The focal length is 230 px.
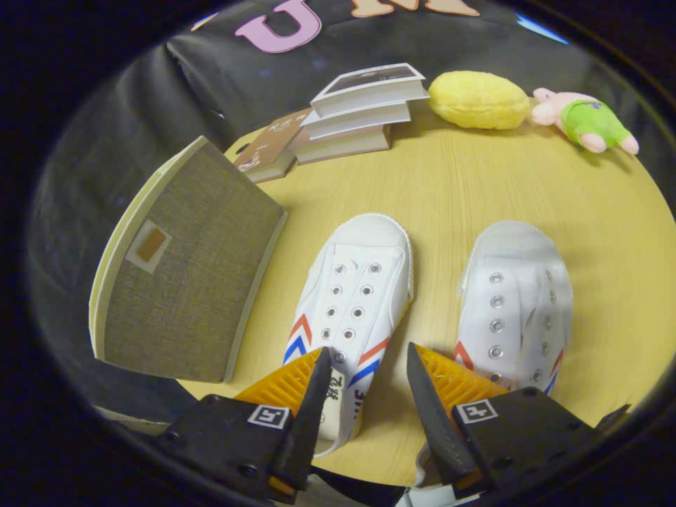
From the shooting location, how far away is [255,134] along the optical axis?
2.355 ft

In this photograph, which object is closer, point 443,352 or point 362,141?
point 443,352

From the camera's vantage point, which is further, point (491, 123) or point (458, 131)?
point (458, 131)

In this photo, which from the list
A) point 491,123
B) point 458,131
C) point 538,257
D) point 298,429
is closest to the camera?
point 298,429

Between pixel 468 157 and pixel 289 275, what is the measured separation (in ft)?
0.975

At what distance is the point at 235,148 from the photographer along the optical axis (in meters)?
0.733

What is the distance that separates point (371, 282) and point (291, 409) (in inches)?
4.68

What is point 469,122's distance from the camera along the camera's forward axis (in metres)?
0.256

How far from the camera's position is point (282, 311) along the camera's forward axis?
0.254m

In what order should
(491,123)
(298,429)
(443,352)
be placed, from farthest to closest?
1. (491,123)
2. (443,352)
3. (298,429)

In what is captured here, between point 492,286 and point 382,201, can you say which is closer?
point 492,286

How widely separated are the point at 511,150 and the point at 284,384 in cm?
39.0

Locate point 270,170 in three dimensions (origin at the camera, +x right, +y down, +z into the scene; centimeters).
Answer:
(-12.7, -17.1, 38.3)

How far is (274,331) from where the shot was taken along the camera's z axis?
245 mm

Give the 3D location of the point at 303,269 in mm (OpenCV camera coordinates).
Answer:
(-41, 21, 272)

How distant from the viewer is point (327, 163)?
1.194 ft

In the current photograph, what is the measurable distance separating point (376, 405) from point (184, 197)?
283 mm

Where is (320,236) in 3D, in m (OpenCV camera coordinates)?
(-0.023, -0.024, 0.287)

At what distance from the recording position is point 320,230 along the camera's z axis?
11.53 inches

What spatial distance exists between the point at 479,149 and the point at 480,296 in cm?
26.4

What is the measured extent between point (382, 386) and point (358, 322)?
0.082 m

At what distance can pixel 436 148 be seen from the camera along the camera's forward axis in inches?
11.21

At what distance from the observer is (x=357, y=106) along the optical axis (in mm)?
280
